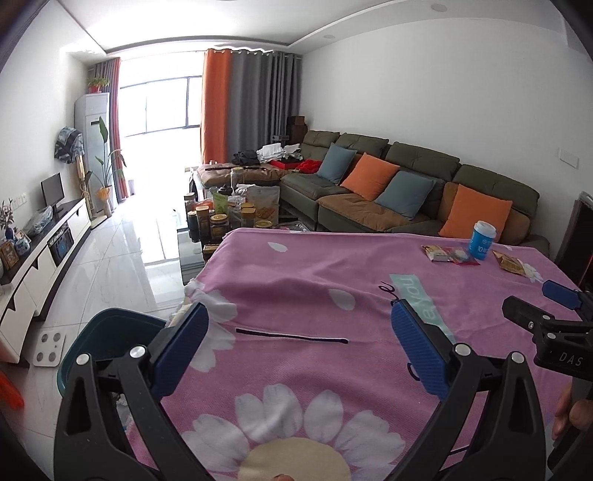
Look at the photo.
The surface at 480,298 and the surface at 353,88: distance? Straight line: 9.6 feet.
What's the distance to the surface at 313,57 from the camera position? Around 9.4 feet.
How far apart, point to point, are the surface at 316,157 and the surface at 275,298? Close to 8.8 feet.
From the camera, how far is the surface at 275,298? Maybe 0.9 feet.
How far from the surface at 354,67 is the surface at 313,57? Around 3.7 feet.
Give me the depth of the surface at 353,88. I'd say 7.8 feet.
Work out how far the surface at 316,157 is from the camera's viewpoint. Around 8.9 feet.
